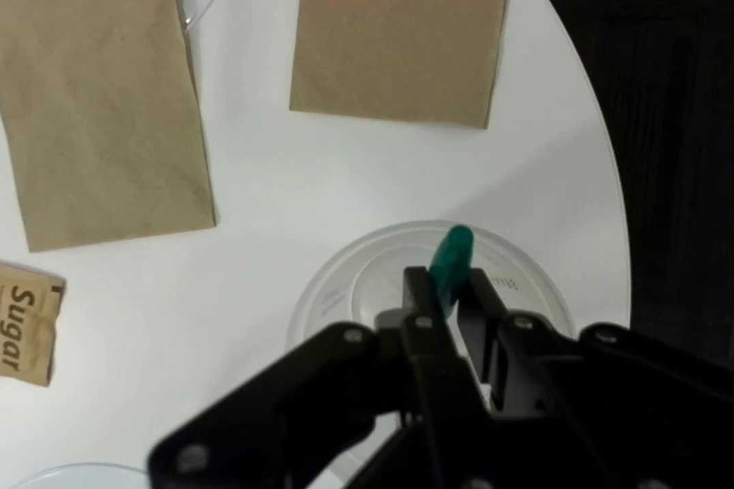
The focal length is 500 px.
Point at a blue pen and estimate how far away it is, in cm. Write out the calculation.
Location: (452, 257)
Opposite edges: (432, 260), (468, 278)
Size in pixels = √((468 − 432)² + (278 − 260)²) = 40 px
Actual size ≈ 1.3 cm
Distance = focal length × actual size / size in pixels = 500 × 1.3 / 40 = 16.2 cm
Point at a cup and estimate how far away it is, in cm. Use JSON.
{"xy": [322, 299], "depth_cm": 26.4}
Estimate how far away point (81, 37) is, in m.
0.263
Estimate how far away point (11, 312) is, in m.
0.273
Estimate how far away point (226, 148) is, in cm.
26.8
